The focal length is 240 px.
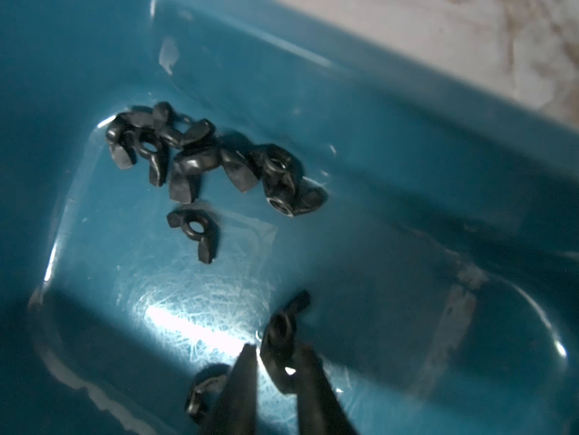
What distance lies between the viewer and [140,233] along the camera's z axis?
4.27 inches

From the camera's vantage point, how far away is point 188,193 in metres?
0.102

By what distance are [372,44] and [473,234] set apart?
0.254ft

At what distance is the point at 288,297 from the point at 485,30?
121mm

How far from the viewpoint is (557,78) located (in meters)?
0.092

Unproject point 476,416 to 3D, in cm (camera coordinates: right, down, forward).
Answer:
(7.2, 7.1, 9.8)

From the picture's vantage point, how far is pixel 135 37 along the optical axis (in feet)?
0.288

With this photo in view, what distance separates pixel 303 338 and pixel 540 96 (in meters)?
0.123

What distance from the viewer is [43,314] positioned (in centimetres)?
11.1

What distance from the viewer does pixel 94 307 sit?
113 mm

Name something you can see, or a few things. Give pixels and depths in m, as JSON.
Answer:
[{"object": "stray wing nut", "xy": [204, 391], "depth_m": 0.108}, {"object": "single wing nut", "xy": [195, 230], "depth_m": 0.104}]

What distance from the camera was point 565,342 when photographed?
9.3 centimetres

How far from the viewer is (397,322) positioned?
0.099 m

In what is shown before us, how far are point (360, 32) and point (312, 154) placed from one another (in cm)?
4.9

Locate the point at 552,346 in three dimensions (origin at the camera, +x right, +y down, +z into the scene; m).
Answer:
(0.096, 0.044, 0.094)
